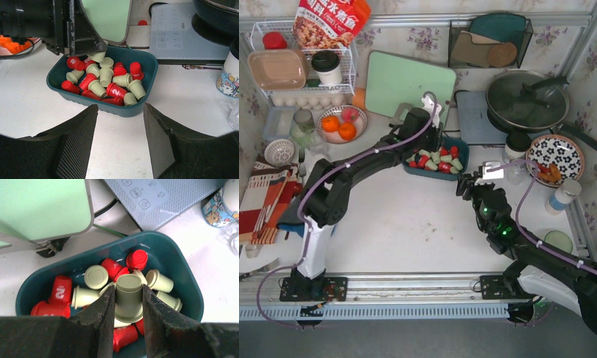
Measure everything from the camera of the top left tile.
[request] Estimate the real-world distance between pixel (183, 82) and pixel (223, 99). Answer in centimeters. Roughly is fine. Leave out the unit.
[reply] 9
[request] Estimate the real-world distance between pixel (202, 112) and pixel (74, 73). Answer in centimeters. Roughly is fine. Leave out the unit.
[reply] 32
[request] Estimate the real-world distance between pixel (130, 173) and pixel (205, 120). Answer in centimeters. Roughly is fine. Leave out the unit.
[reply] 18
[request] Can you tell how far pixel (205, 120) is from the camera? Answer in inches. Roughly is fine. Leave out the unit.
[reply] 12
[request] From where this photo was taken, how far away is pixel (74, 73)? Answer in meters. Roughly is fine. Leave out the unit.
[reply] 0.38
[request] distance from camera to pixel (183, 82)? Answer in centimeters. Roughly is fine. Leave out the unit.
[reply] 36
